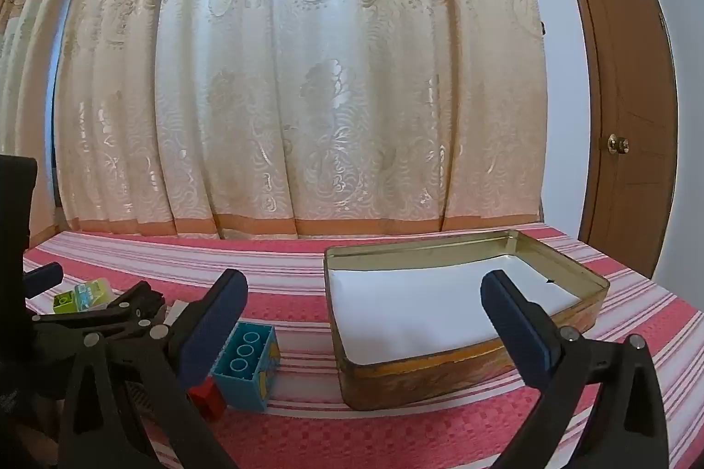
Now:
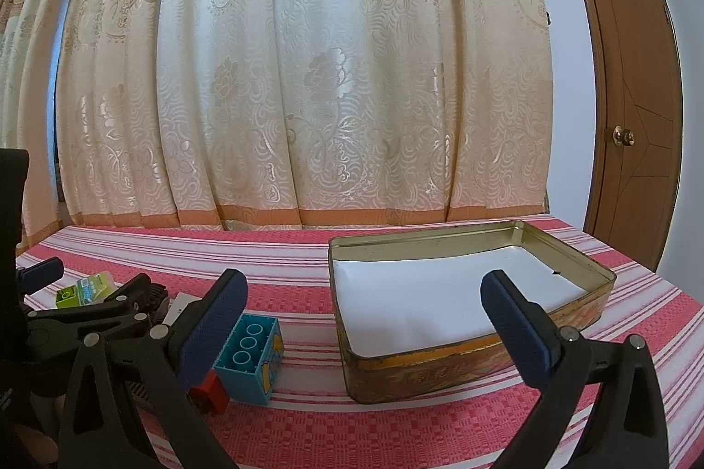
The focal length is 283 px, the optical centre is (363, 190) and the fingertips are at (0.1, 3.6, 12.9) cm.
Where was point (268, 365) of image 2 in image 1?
[265, 372]
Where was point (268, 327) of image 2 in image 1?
[265, 335]
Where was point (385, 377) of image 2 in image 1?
[379, 385]
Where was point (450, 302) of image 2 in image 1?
[443, 311]
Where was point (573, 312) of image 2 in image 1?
[566, 320]
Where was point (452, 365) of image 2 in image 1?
[445, 373]
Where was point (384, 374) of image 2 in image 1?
[379, 381]
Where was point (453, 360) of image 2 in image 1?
[446, 368]
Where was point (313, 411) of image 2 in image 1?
[309, 418]
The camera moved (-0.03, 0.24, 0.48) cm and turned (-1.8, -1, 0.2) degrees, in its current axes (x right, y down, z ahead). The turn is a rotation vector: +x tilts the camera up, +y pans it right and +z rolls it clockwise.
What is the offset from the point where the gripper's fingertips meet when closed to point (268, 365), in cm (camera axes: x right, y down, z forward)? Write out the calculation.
In image 1: (265, 372)
Lens distortion: too large to triangulate
Depth ≈ 16.5 cm
Right of the camera ≈ -6.8 cm
Down from the camera ≈ 12.5 cm
Offset = (right, down, depth) − fingertips = (-6.8, 12.5, 16.5) − (0.1, 3.6, 12.9) = (-6.9, 8.9, 3.6) cm
Between the fingers? no
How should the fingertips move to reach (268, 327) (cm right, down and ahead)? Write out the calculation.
In image 1: (265, 335)
Lens distortion: too large to triangulate
Depth ≈ 19.6 cm
Right of the camera ≈ -7.5 cm
Down from the camera ≈ 10.9 cm
Offset = (right, down, depth) − fingertips = (-7.5, 10.9, 19.6) − (0.1, 3.6, 12.9) = (-7.6, 7.3, 6.7) cm
Between the fingers? no
